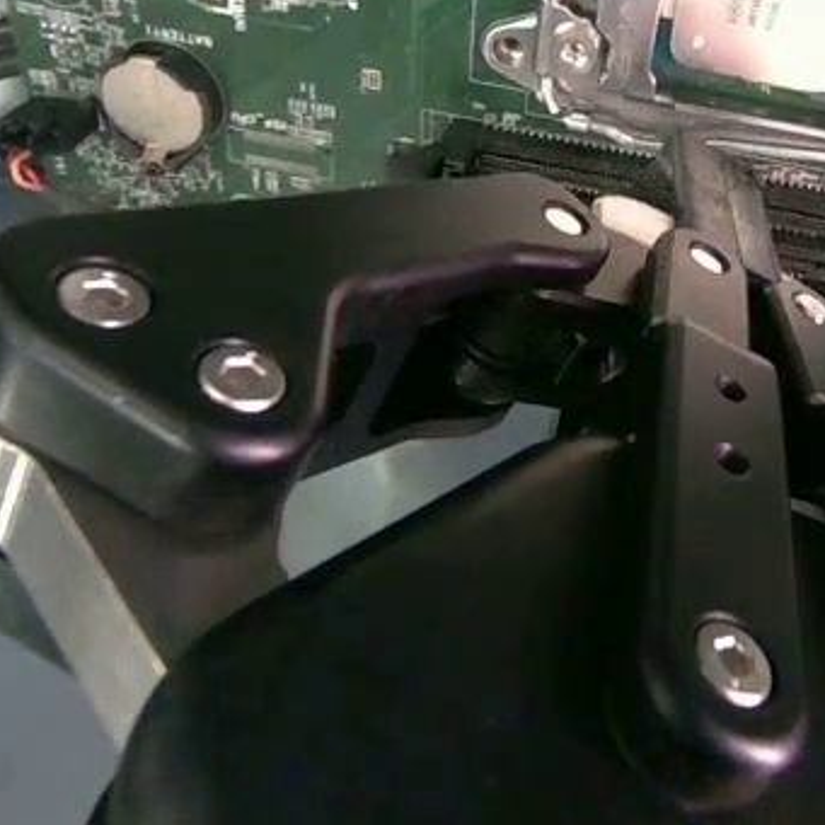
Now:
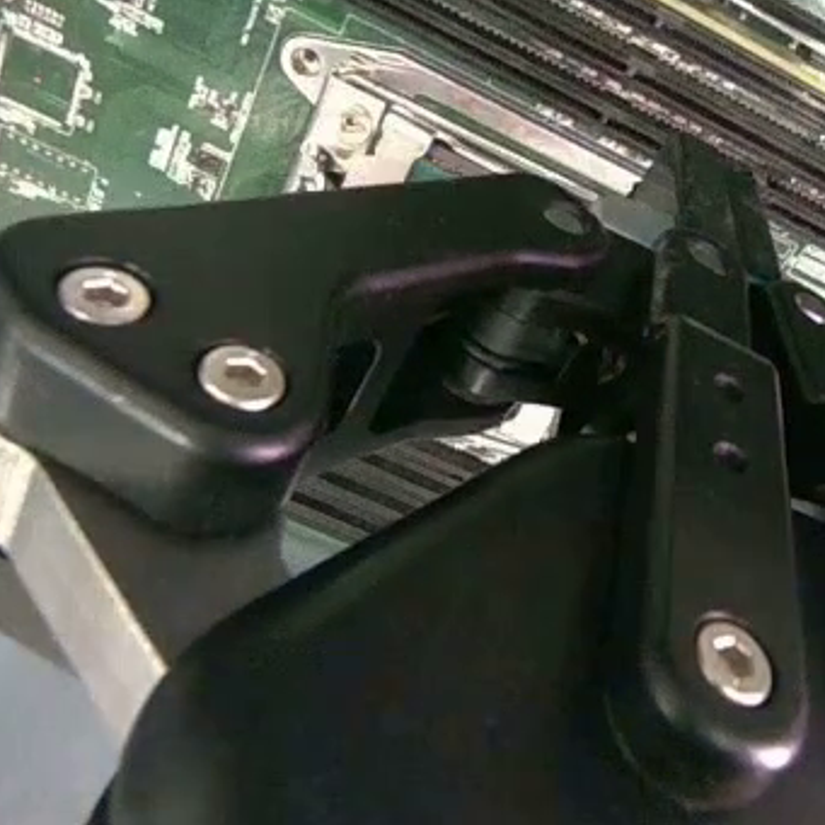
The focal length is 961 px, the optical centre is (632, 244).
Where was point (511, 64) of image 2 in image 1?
out of view
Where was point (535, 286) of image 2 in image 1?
on the gripper
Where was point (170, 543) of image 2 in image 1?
on the gripper
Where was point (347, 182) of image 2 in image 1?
out of view
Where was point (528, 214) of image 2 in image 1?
on the gripper
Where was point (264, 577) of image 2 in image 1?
on the gripper
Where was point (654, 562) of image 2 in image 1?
on the gripper
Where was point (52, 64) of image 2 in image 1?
out of view
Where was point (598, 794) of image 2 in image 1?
on the gripper
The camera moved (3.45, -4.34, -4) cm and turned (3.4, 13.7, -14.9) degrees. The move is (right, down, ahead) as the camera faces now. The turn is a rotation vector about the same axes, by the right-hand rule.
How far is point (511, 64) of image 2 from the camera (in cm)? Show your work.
Same point in image 1: out of view, so can't triangulate
Estimated depth ≈ 17.5 cm
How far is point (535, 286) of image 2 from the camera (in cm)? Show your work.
Same point in image 1: it moves with the camera, so can't triangulate
Estimated depth ≈ 10.5 cm
